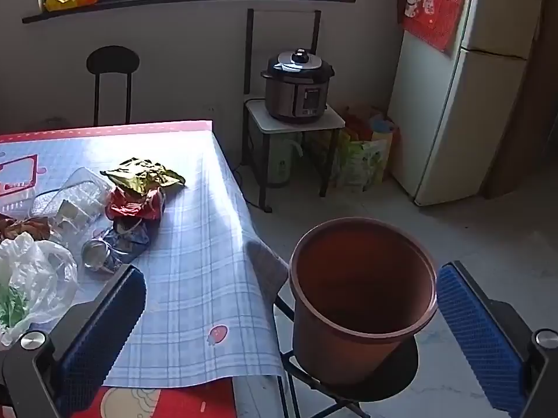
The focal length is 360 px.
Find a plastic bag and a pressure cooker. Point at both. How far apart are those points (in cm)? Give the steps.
Plastic bag: pixel (26, 283), depth ≈ 34.3 cm
Pressure cooker: pixel (297, 78), depth ≈ 142.3 cm
Gap across the image ≈ 61.3 cm
Depth gap = 142.3 - 34.3 = 108.0 cm
Total distance = sqrt(gap across the image^2 + depth gap^2) = sqrt(61.3^2 + 108.0^2) = 124.2 cm
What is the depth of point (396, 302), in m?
0.66
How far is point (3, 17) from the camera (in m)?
1.13
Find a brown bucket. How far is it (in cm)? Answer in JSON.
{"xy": [362, 280], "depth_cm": 70.5}
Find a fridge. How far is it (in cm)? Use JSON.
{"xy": [452, 99], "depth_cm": 145.9}
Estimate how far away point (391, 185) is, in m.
1.97
